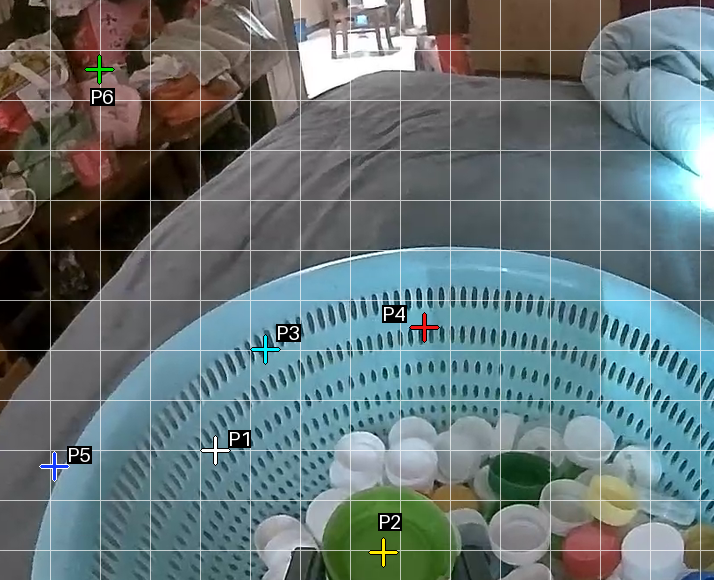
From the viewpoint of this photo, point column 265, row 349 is 30.1 centimeters away.
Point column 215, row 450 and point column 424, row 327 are 14.3 centimeters apart.
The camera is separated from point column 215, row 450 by 27.6 centimeters.
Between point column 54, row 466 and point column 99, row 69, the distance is 137.7 centimeters.
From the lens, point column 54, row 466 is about 36.2 centimeters away.
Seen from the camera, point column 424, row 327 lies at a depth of 32.9 centimeters.
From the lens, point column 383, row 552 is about 10.6 centimeters away.
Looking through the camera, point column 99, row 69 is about 137.1 centimeters away.
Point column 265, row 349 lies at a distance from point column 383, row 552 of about 20.4 centimeters.
